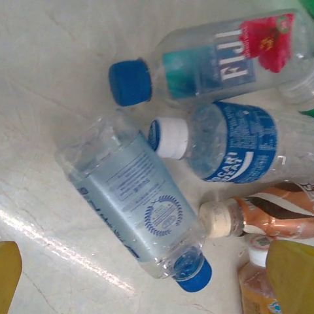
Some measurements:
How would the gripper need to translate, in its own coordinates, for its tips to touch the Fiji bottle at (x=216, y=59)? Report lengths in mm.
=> 51 to the right; 56 up; 117 forward
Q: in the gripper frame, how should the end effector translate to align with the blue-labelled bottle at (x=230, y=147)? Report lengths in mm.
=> 61 to the right; 1 up
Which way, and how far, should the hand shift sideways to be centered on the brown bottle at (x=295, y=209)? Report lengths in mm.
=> 136 to the right
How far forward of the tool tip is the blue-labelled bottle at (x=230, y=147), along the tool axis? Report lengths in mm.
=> 94
